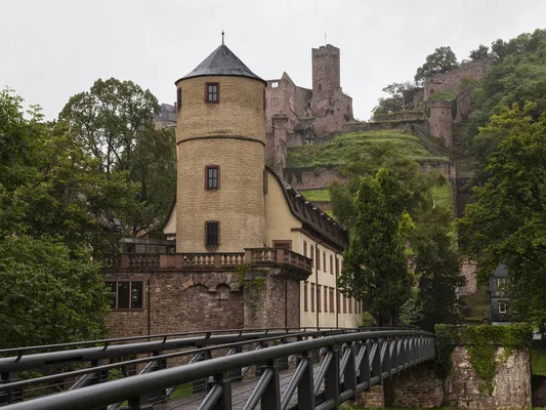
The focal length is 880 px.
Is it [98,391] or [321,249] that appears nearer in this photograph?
[98,391]

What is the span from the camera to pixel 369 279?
44.4 metres

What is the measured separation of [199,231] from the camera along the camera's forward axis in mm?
41519

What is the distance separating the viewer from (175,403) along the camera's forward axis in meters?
11.0

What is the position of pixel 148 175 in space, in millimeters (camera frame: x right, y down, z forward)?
(-7508, -1754, 53136)

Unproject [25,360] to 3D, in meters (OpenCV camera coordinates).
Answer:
(-3.05, 1.91, 10.89)

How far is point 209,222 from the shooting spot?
4142 cm

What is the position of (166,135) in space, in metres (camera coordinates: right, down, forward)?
(-6.58, -4.27, 54.59)

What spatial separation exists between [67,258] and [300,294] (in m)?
16.0

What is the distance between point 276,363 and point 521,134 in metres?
31.2

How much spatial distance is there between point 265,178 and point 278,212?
194cm

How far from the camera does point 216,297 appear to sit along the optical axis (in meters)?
38.5

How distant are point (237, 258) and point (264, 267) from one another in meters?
1.42

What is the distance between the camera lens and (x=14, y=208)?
27908 millimetres

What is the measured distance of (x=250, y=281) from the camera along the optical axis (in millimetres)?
38016

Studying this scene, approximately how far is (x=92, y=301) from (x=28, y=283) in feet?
18.2

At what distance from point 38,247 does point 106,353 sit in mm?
17810

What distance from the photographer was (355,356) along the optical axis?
1851cm

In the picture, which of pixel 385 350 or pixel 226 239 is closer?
pixel 385 350

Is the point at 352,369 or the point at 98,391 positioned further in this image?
the point at 352,369

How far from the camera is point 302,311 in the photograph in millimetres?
44828

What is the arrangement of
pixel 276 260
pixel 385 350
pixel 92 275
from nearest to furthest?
1. pixel 385 350
2. pixel 92 275
3. pixel 276 260

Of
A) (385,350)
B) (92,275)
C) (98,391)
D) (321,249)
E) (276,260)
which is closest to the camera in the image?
(98,391)
